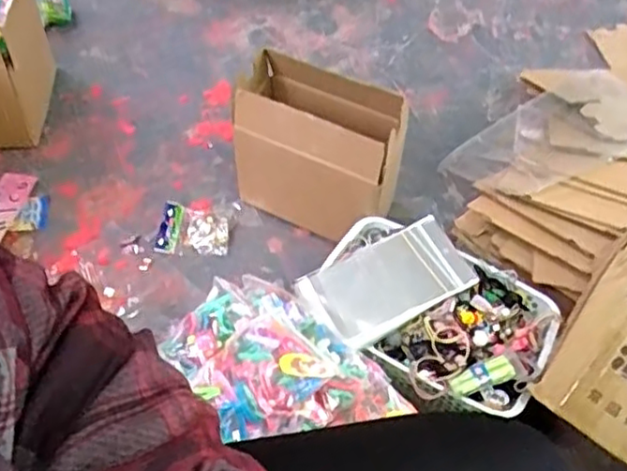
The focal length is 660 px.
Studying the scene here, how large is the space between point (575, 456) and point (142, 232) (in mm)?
678

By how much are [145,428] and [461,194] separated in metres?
0.88

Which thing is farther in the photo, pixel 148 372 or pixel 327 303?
pixel 327 303

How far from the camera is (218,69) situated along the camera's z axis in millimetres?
1236

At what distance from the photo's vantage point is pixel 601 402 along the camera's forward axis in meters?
0.71

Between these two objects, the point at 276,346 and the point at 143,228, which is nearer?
the point at 276,346

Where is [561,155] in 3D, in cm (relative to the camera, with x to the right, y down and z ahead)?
(37.6, -12.1, 99.3)

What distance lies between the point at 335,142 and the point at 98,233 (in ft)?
1.35

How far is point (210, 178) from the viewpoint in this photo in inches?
42.41

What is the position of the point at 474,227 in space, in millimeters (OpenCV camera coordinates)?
(247, -12, 1005)

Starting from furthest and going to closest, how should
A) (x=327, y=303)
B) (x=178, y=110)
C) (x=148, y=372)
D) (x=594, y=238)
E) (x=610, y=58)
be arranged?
(x=610, y=58) > (x=178, y=110) > (x=594, y=238) > (x=327, y=303) > (x=148, y=372)

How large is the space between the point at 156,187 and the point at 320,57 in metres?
0.44

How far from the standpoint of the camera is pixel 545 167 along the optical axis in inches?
38.31

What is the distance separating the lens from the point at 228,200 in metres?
1.04

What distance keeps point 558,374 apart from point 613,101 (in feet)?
1.86

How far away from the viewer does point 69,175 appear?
112.6 centimetres

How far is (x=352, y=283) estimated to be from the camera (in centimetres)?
81.4

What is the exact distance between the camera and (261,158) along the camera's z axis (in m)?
0.94

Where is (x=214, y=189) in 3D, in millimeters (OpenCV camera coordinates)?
(-162, -74, 1070)

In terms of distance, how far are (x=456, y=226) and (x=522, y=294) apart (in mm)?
196

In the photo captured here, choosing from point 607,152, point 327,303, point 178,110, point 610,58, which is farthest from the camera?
point 610,58

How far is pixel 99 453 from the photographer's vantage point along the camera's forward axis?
0.774ft

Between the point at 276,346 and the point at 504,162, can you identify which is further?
the point at 504,162
